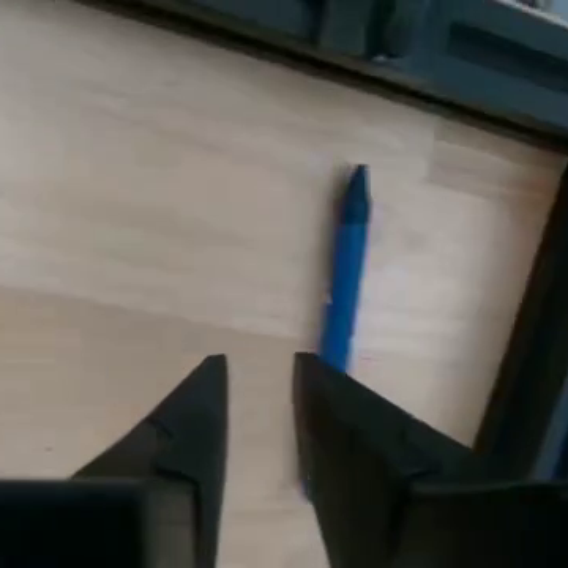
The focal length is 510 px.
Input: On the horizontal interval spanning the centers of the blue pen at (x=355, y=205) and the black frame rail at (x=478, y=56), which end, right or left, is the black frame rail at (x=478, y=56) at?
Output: Right.
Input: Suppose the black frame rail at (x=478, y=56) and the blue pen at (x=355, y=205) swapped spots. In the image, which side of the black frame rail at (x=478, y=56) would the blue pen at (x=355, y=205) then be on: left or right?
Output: Right.
